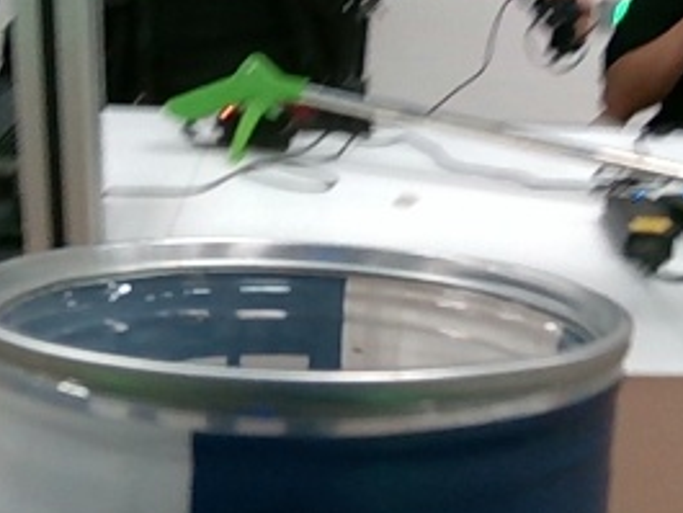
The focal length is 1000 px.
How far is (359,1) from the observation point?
1239 millimetres

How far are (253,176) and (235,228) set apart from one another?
150 mm

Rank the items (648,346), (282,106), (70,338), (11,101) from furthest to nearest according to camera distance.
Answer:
(282,106) → (11,101) → (648,346) → (70,338)

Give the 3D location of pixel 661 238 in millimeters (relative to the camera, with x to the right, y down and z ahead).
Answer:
(284, -17, 880)

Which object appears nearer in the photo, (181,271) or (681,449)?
(181,271)

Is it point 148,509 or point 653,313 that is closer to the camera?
point 148,509

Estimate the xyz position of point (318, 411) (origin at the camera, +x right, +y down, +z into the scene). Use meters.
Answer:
(-0.002, 0.014, 0.095)

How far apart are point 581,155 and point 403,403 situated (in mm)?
971

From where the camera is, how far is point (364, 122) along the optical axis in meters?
1.198

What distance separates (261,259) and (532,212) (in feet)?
2.812

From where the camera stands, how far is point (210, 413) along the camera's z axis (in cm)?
9.5

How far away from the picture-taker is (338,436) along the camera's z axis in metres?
0.096

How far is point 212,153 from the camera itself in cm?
113.9

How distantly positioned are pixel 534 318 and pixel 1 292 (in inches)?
3.16

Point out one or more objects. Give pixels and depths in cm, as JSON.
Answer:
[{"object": "can", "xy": [284, 511], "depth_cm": 9.7}]

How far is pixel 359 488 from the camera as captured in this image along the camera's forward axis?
3.84 inches

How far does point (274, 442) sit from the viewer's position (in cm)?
9.6

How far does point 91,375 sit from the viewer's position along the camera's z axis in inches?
3.87
